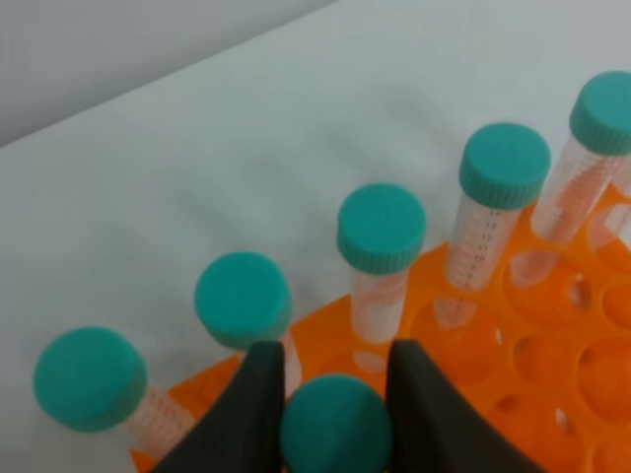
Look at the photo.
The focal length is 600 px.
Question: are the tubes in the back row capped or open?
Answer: The tubes in the back row are all capped.

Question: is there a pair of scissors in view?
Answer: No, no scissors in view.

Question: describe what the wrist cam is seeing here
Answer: Several clear plastic tubes with teal caps stand along an orange rack with round holes, on a pale surface. Dark gripper fingers reach in from the bottom edge, on either side of another teal cap. Many of the rack's holes on the right have nothing in them.

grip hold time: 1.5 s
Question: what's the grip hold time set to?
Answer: The grip hold time is 1.5 s.

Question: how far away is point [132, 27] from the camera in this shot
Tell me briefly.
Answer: 30.0cm.

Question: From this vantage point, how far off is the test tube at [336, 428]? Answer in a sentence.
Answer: Its depth is about 10.2cm.

